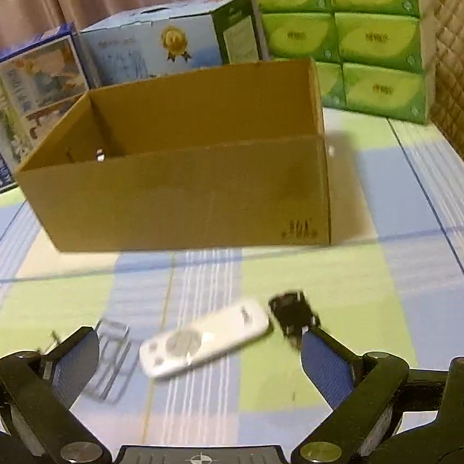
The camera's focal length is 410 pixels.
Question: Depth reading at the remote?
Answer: 336 millimeters

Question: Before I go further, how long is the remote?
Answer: 116 millimeters

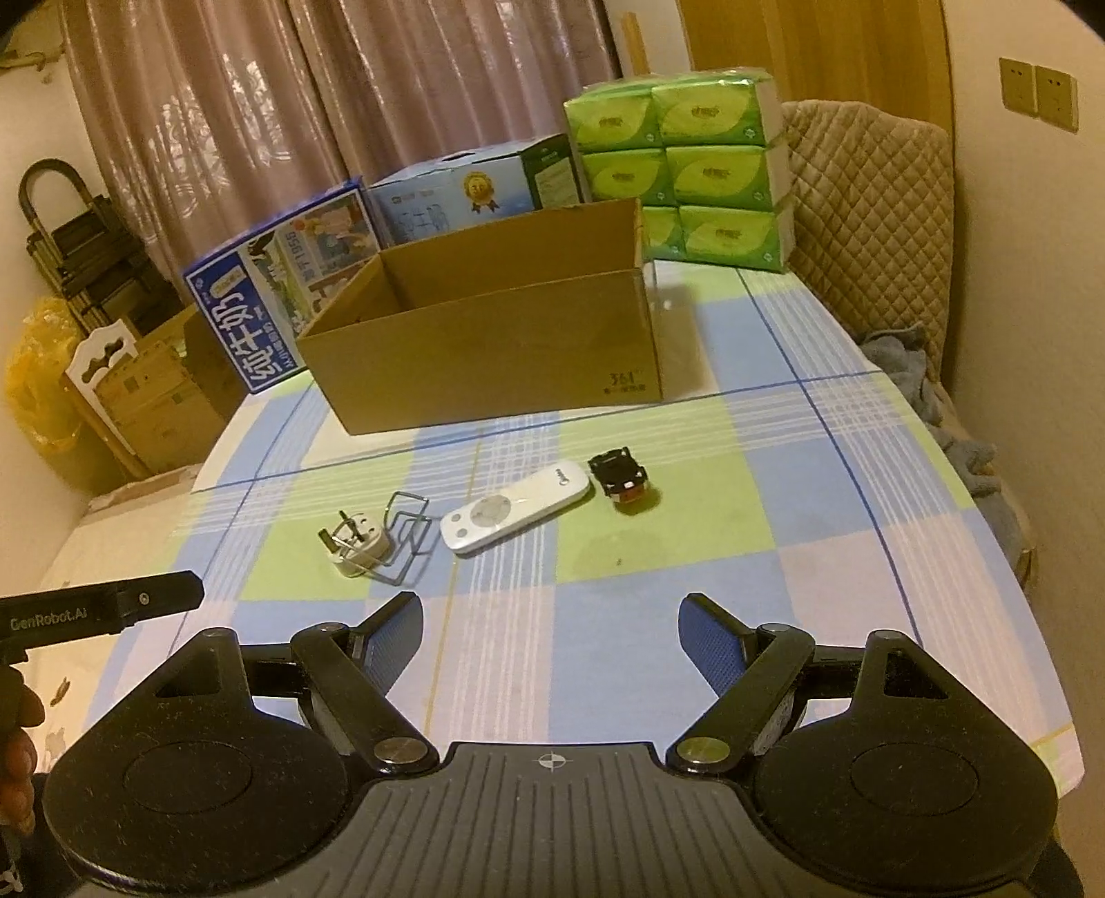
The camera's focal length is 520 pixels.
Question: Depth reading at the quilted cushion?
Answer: 584 millimeters

